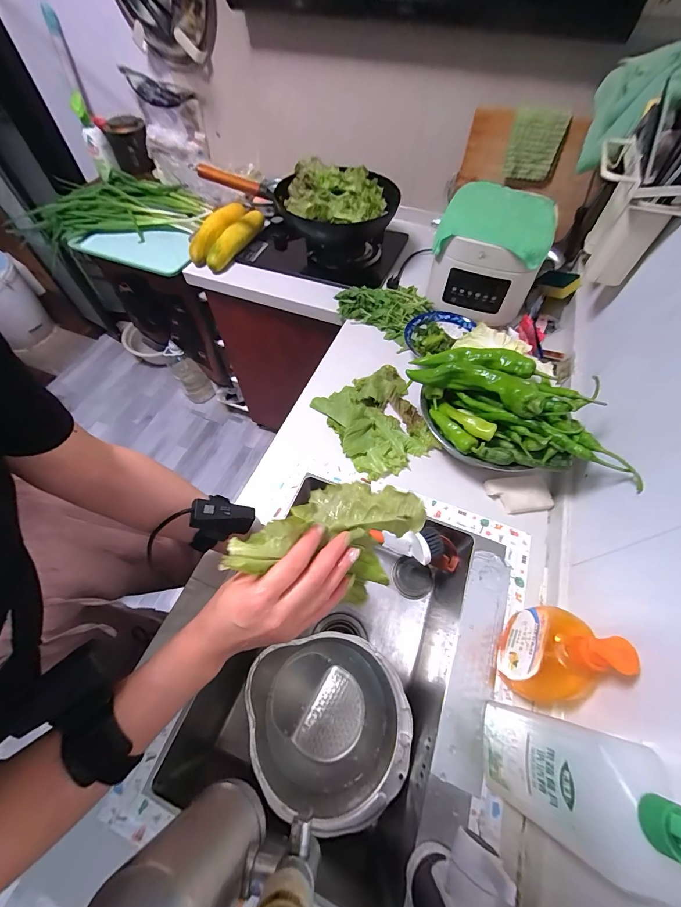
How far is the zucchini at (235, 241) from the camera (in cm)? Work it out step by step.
Edges: (260, 211), (208, 268)
Physical size ≈ 22.3 cm
Size in the image = sqrt((260 - 208)^2 + (268 - 211)^2) = 77 px
Focal length ≈ 330 px
Depth = focal length * physical size / size in the image = 330 * 22.3 / 77 = 95.6 cm
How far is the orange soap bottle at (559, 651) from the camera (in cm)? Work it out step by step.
Edges: (495, 662), (640, 662)
Physical size ≈ 17.0 cm
Size in the image = 640 - 495 = 145 px
Depth = focal length * physical size / size in the image = 330 * 17.0 / 145 = 38.7 cm
